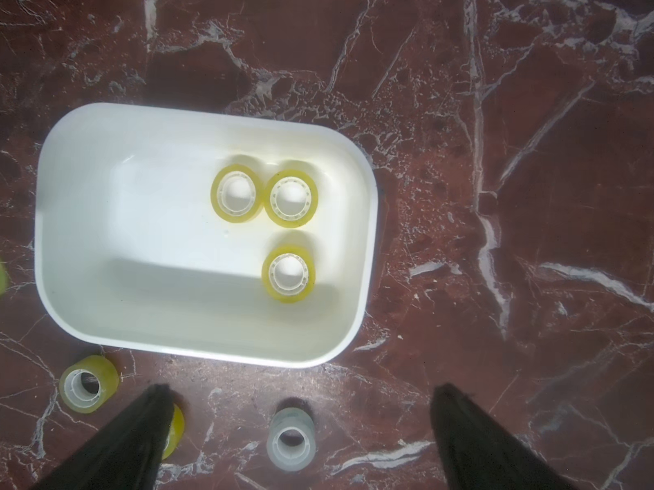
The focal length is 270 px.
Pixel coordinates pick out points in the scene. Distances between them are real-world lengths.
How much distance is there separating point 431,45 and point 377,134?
0.283ft

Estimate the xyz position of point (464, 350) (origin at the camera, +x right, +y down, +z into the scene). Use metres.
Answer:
(0.132, 0.095, 0.284)

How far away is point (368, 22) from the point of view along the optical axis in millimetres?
251

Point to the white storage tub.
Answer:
[41, 237]

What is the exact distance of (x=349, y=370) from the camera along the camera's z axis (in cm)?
27.7

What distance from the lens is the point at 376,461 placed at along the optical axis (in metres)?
0.287

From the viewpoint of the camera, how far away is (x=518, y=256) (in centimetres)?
28.0

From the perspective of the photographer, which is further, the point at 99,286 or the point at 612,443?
the point at 612,443

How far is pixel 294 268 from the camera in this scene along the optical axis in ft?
0.854

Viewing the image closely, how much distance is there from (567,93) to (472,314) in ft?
0.675

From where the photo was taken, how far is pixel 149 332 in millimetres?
205

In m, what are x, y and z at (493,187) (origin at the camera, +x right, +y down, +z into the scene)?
(0.153, -0.050, 0.273)

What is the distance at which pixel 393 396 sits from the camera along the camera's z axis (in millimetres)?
283

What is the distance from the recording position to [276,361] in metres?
0.201

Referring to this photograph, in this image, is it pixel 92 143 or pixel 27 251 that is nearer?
pixel 92 143

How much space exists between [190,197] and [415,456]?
1.069ft

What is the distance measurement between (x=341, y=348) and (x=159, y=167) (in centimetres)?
21.9
